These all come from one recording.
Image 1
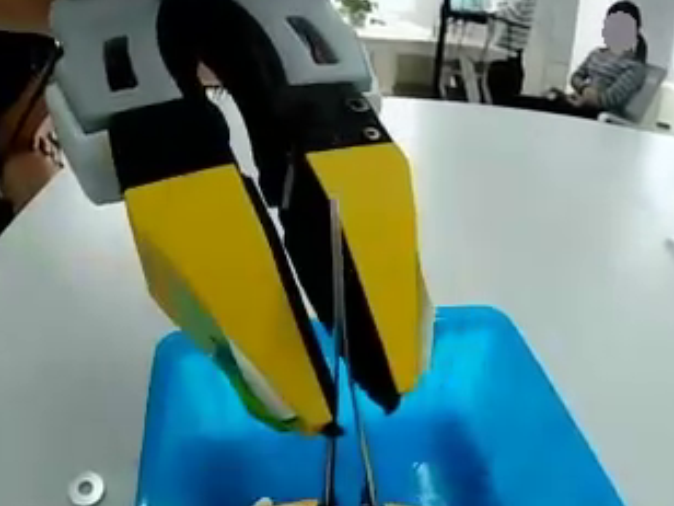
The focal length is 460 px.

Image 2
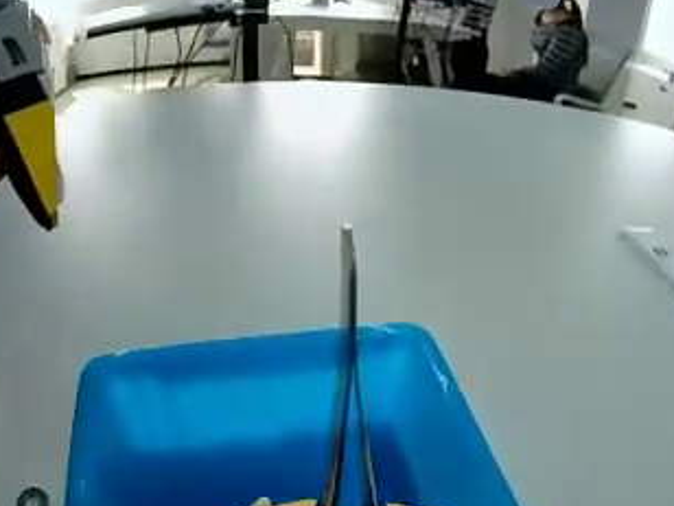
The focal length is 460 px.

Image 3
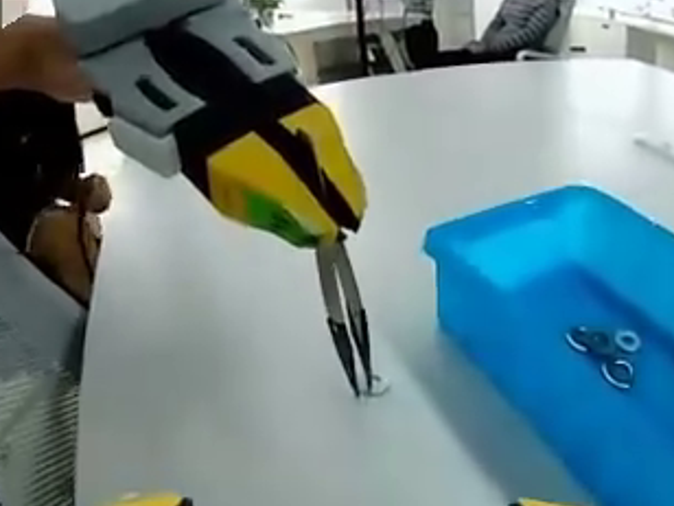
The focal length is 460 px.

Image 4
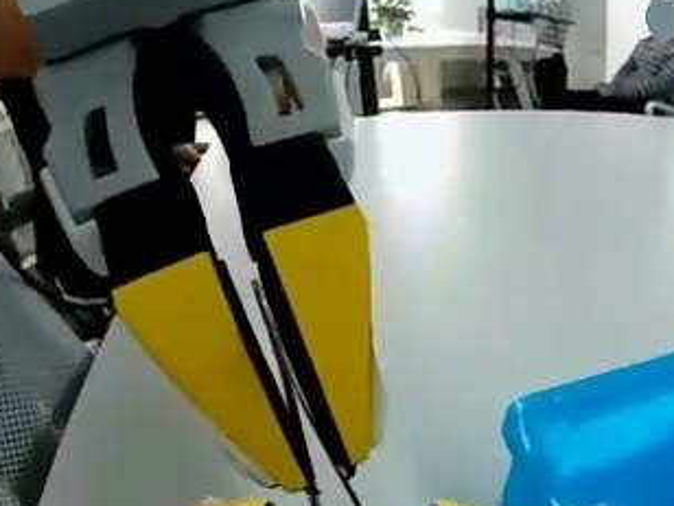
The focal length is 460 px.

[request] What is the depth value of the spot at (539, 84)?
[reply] 2.151 m.
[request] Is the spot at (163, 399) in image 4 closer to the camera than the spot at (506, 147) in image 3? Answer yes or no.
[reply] Yes.
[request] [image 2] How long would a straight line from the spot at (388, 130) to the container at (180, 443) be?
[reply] 0.425 m.
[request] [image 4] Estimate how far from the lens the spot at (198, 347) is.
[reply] 0.077 m.
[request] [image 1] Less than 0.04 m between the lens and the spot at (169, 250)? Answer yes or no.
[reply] No.
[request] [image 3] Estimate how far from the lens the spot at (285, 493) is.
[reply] 0.165 m.
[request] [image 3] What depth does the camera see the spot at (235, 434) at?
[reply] 0.194 m.
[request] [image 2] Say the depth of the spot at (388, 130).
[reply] 0.508 m.
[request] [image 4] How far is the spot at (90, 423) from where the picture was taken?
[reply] 0.201 m.
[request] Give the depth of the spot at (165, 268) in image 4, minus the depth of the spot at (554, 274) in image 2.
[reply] -0.210 m.
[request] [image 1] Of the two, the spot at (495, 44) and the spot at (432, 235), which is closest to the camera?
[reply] The spot at (432, 235).
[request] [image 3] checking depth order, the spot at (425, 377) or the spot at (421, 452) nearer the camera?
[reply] The spot at (421, 452).
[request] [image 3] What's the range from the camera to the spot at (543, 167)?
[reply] 0.396 m.
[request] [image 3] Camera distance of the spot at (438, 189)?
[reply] 0.376 m.
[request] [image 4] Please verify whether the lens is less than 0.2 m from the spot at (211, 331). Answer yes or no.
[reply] Yes.
